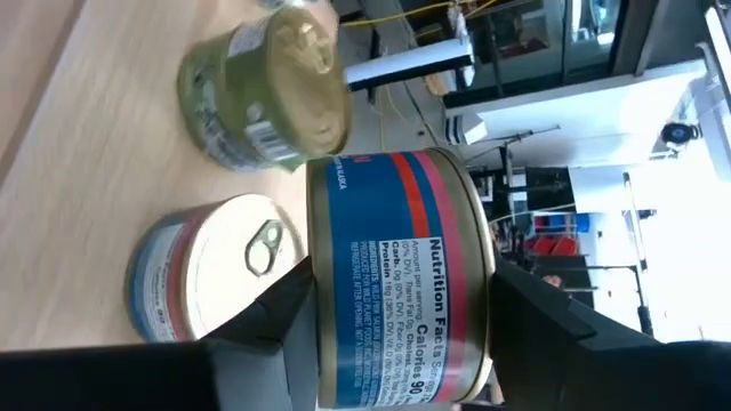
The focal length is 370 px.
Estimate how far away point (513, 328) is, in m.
0.078
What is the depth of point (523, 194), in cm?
307.2
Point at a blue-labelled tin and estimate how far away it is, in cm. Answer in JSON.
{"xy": [399, 274], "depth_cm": 8.6}
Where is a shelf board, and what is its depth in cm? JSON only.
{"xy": [69, 136], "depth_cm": 15.5}
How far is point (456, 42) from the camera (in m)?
2.285
